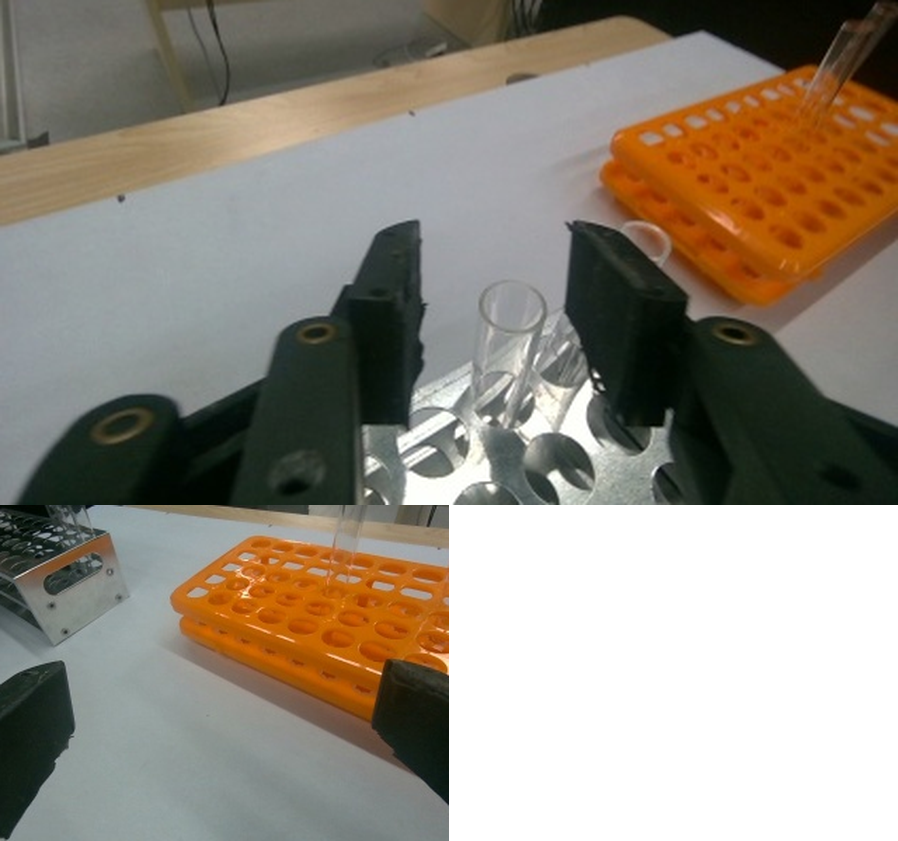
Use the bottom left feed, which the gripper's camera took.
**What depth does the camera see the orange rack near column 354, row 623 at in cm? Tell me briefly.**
It's roughly 19.9 centimeters from the lens.

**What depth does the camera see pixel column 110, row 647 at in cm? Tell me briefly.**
It's roughly 27.9 centimeters from the lens.

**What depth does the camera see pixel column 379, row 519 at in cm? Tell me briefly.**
It's roughly 204.8 centimeters from the lens.

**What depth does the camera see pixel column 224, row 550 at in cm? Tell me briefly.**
It's roughly 39.6 centimeters from the lens.

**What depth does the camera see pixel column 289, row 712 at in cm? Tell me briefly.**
It's roughly 21.1 centimeters from the lens.

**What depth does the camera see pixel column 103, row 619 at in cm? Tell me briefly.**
It's roughly 31.3 centimeters from the lens.

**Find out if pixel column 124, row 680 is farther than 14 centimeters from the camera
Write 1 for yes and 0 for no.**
1

